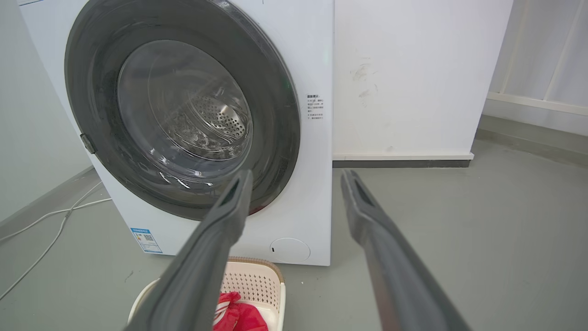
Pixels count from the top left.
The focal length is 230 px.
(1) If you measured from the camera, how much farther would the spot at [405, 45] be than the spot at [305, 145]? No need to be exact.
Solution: approx. 16 inches
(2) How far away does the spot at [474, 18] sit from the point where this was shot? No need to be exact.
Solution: approx. 31 inches
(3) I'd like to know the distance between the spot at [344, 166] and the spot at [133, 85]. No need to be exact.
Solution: approx. 36 inches
